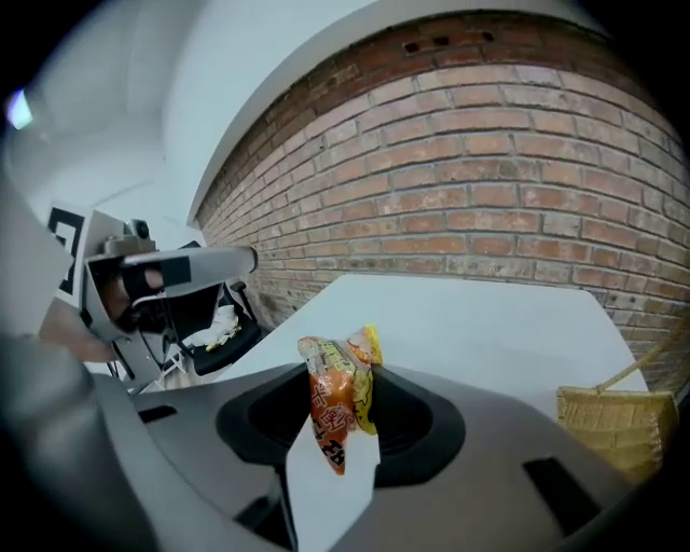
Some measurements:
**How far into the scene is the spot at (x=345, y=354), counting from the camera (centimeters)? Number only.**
9.9

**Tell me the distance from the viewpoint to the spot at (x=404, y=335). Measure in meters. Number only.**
0.291

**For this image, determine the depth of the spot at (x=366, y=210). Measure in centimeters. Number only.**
46.0

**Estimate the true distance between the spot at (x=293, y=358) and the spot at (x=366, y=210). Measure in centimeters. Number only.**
43.5

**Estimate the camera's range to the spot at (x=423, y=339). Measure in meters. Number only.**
0.273

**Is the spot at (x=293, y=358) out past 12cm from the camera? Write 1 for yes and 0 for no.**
1

